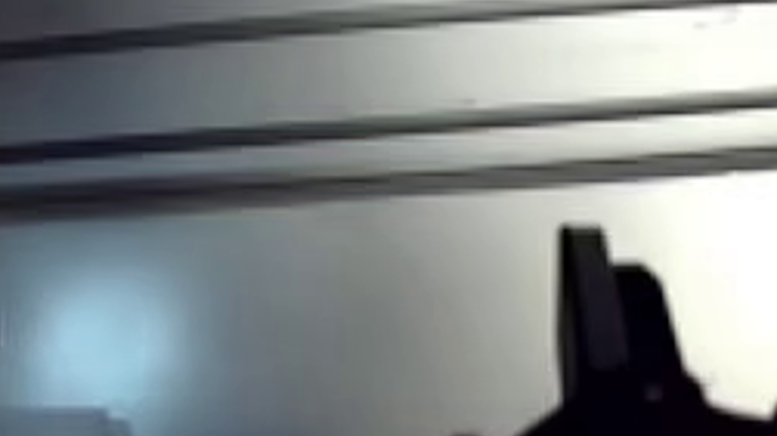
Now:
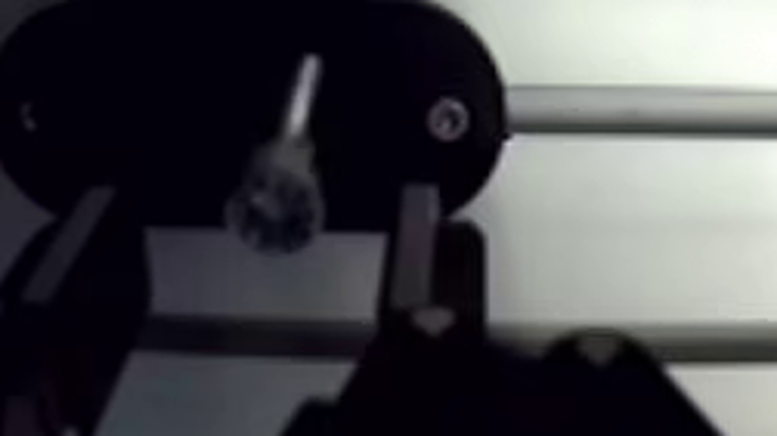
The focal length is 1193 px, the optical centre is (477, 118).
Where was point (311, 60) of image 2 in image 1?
out of view
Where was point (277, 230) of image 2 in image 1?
out of view
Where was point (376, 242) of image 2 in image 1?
out of view
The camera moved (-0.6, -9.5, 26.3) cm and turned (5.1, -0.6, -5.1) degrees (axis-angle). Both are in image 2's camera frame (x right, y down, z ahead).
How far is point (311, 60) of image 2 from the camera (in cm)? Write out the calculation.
Match in image 1: out of view, so can't triangulate
Depth by eye ≈ 22.1 cm
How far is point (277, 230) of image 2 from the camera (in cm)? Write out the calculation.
Match in image 1: out of view, so can't triangulate
Depth by eye ≈ 18.4 cm
